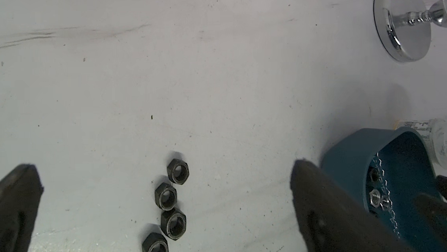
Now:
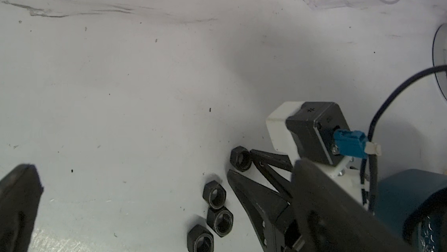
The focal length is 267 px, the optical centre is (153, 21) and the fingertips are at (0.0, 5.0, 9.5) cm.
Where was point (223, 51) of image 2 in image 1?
[160, 55]
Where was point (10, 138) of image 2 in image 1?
out of view
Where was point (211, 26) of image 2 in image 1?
[143, 33]
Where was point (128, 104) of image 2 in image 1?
[61, 131]
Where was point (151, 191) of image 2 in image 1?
[98, 212]
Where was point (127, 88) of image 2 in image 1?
[58, 115]
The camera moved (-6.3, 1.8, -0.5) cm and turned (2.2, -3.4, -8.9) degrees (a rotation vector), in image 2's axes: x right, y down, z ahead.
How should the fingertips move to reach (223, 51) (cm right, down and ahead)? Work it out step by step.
Match in image 1: (160, 55)
Lens distortion: small
With the camera's turn undone = (160, 55) rotated by (-2.2, 3.4, 8.9) degrees = (170, 67)
Parallax in x = 170 - 223 = -53 px
Pixels from centre = 170 - 153 = 17 px
Depth = (focal length * move right - pixels from centre * move ahead) / parallax = (267 * (-6.3) - 17 * (-0.5)) / (-53) = (-1682.1 - (-8.5)) / (-53) = -1673.6 / (-53) = 31.6 cm
Right of the camera ≈ 8.2 cm
Down from the camera ≈ 3.3 cm
From the fingertips = (right, down, depth) - fingertips = (8.2, 3.3, 31.6) - (0.0, 5.0, 9.5) = (8.2, -1.7, 22.1) cm
Between the fingers? no
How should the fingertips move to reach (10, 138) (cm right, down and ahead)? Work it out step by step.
Match in image 1: out of view, so can't triangulate
Depth ≈ 22.1 cm
Right of the camera ≈ -11.9 cm
Down from the camera ≈ 9.1 cm
From the fingertips = (right, down, depth) - fingertips = (-11.9, 9.1, 22.1) - (0.0, 5.0, 9.5) = (-11.9, 4.1, 12.6) cm
Between the fingers? no
